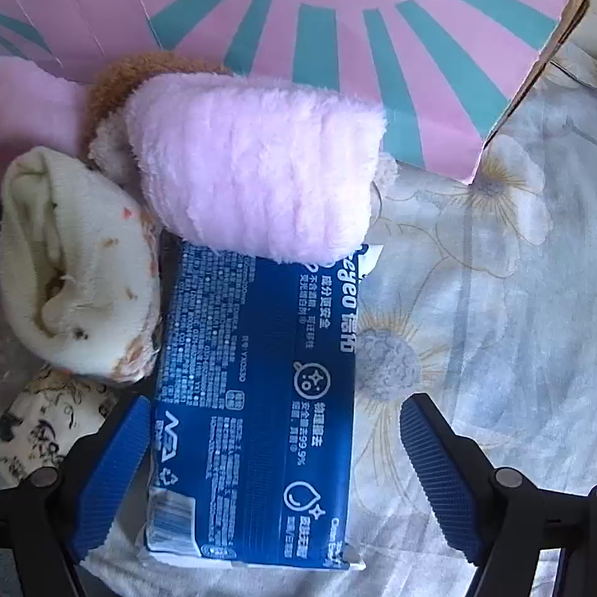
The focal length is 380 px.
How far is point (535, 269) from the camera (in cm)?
15.9
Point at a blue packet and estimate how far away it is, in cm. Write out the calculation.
Position in the image: (257, 371)
Edge pixels: (155, 402), (353, 408)
Span in pixels = sqrt((353 - 155)^2 + (408 - 402)^2) = 198 px
True span ≈ 6.4 cm
Depth = focal length * true span / span in pixels = 380 * 6.4 / 198 = 12.3 cm
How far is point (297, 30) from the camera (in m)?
0.122
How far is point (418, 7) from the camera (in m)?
0.093
